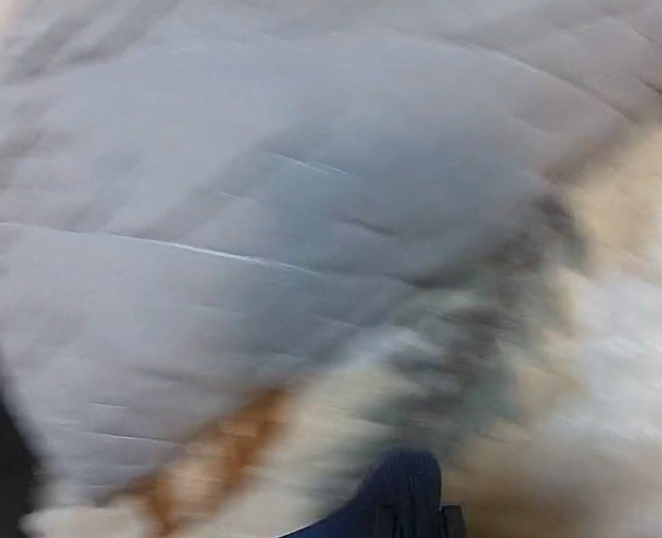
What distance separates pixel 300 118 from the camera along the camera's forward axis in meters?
0.16

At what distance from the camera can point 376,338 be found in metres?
0.18

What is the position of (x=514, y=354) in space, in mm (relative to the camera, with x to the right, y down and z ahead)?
(59, 26, 144)

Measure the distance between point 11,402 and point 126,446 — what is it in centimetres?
8.3

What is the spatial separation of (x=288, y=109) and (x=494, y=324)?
0.341 feet

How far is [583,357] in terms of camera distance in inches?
5.00

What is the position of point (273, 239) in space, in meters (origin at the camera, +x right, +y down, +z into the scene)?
(-0.020, -0.011, 0.167)

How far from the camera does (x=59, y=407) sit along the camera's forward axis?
0.641 ft

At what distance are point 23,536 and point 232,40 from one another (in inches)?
16.38

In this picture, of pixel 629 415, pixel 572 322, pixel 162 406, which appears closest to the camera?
pixel 629 415

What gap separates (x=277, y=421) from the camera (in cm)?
19.4

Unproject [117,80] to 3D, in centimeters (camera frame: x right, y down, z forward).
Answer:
(-9.9, -9.1, 19.3)

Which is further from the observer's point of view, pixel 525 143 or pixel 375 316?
pixel 375 316

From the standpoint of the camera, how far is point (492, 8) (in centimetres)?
14.6

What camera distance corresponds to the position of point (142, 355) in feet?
0.59

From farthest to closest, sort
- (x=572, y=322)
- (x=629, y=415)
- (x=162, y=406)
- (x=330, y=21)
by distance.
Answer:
(x=162, y=406), (x=330, y=21), (x=572, y=322), (x=629, y=415)

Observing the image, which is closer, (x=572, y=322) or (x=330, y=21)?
(x=572, y=322)

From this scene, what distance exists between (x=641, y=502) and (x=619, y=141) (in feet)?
0.42

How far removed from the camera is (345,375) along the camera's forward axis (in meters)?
0.18

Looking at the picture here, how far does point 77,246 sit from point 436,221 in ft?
0.49

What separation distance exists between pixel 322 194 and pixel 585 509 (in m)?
0.13

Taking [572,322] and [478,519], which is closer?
[478,519]

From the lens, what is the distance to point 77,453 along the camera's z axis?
20.1 cm
